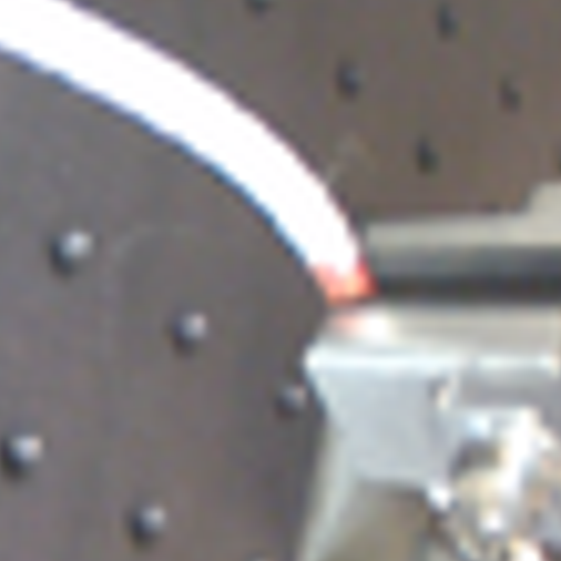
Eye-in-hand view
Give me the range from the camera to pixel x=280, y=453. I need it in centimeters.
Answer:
19.0
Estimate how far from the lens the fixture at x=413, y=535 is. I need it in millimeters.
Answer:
179
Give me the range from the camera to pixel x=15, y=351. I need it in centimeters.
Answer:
15.5
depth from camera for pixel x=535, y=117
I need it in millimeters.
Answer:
253
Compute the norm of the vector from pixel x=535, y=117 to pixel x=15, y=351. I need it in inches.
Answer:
5.7
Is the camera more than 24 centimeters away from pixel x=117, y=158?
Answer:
No
